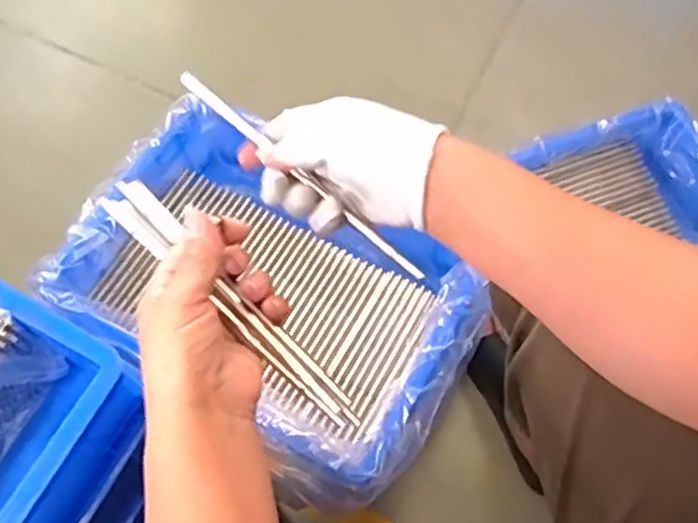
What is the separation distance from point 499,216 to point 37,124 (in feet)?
3.056

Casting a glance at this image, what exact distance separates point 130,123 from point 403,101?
0.429 m

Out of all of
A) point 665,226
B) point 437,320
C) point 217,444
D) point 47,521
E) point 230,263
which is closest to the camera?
point 217,444

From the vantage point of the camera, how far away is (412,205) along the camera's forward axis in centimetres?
40.5

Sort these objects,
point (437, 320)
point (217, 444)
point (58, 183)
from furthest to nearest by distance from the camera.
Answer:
point (58, 183) > point (437, 320) > point (217, 444)

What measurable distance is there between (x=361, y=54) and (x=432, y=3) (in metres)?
0.128

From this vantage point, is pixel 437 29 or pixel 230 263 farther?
pixel 437 29

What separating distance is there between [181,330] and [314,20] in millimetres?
786

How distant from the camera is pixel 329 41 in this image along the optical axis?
40.96 inches

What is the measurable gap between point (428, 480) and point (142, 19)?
83.4 centimetres

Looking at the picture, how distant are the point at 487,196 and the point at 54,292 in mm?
512

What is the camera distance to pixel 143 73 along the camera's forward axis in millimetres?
1082

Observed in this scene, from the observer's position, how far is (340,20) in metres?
1.021

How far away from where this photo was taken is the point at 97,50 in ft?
3.614

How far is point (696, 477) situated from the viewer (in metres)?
0.403

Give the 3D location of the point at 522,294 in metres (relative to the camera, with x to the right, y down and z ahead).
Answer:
(0.104, 0.020, 0.404)

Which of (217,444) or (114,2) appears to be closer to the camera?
(217,444)

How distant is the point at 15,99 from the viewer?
1098 mm

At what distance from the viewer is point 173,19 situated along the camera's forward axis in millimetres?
1082

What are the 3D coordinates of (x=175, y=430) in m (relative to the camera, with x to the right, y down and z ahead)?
(-0.089, 0.087, 0.349)

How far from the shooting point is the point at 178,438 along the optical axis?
347 mm

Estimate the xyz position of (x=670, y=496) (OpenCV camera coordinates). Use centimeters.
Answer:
(20.4, 14.9, 42.4)
